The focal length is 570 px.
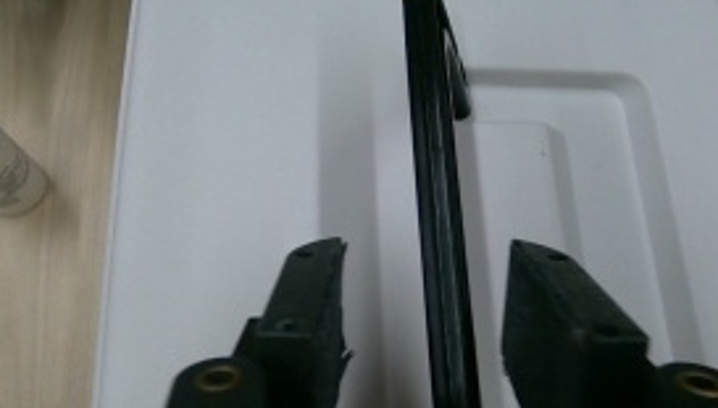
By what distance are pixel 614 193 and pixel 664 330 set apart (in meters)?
0.040

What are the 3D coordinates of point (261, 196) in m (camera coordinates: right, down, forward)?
(-0.024, -0.002, 0.142)

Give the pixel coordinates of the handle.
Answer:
[440, 214]

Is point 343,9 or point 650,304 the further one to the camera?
point 343,9

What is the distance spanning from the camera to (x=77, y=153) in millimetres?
294

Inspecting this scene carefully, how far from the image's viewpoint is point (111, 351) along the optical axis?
0.384 feet

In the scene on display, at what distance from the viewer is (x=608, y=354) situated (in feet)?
0.225

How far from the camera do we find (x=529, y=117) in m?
0.162

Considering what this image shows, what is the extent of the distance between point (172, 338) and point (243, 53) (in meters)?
0.079

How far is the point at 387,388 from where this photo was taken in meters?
0.109

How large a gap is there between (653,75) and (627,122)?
0.016 metres

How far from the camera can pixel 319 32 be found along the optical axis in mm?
162

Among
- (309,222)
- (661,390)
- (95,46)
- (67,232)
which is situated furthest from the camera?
(95,46)

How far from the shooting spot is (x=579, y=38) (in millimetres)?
167

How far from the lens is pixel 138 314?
5.05 inches

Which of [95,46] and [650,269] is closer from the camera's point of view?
[650,269]

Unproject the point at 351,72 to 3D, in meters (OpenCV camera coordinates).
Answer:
(-0.002, -0.035, 0.158)

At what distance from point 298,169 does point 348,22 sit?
4.7 cm
